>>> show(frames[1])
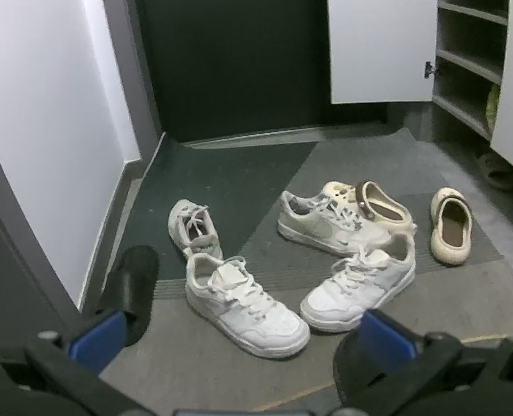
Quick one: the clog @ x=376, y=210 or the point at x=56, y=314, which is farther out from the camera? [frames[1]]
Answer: The clog @ x=376, y=210
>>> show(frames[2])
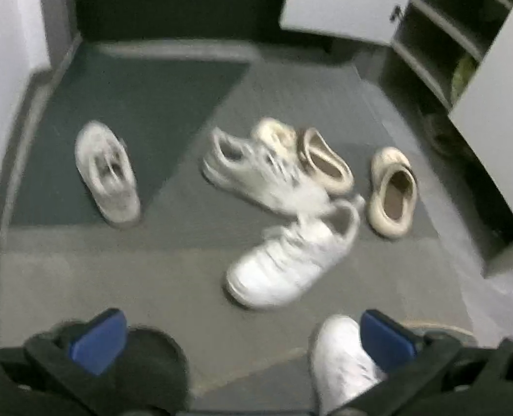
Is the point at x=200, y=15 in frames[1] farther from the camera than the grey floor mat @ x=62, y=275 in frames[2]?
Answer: Yes
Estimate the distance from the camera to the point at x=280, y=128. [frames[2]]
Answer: 81.5 centimetres
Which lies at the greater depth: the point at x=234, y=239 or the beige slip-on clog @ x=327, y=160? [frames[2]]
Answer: The beige slip-on clog @ x=327, y=160
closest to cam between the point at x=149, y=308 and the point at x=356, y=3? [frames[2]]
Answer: The point at x=149, y=308
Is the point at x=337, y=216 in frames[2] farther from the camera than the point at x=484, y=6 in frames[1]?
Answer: No
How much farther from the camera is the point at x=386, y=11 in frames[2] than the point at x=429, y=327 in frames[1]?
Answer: 31.3 centimetres
